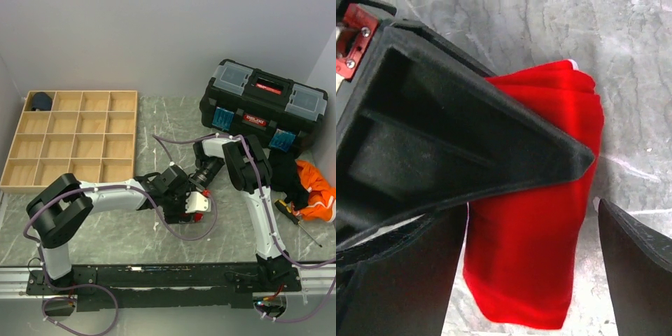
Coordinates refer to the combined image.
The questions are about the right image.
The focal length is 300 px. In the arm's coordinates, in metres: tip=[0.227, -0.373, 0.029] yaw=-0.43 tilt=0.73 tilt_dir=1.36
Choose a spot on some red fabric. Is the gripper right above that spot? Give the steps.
Red fabric: pixel (529, 273)
Going straight down, the gripper lands at: (532, 205)
Error right in the image ~ 0.004 m
Error up in the image ~ -0.025 m
Image right, in the arm's axes = (cos(yaw), sin(yaw)) = (cos(-0.43), sin(-0.43)) = (0.909, -0.417)
Image up, in the arm's axes = (-sin(yaw), cos(yaw)) = (0.417, 0.909)
Move = error right * image right + error up * image up = 0.004 * (0.909, -0.417) + (-0.025) * (0.417, 0.909) = (-0.007, -0.024) m
Goal = tip + move = (0.227, -0.373) + (-0.007, -0.024) = (0.220, -0.397) m
Length of the move = sqrt((-0.007)**2 + (-0.024)**2) = 0.025 m
Lined up (within 0.02 m)? 0.025 >= 0.02, so no
